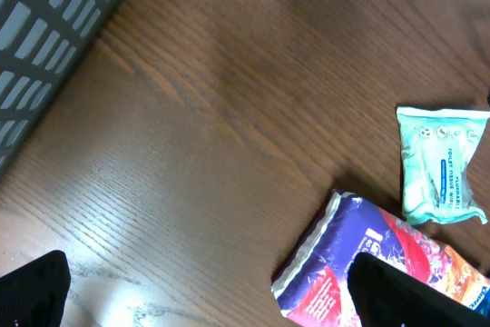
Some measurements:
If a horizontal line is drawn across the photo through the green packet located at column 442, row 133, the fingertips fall below it.
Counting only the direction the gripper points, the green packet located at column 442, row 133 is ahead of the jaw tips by 0.206 m.
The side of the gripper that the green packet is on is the right.
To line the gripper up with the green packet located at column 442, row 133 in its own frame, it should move 0.235 m right and 0.028 m down.
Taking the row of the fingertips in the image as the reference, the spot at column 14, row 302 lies below it.
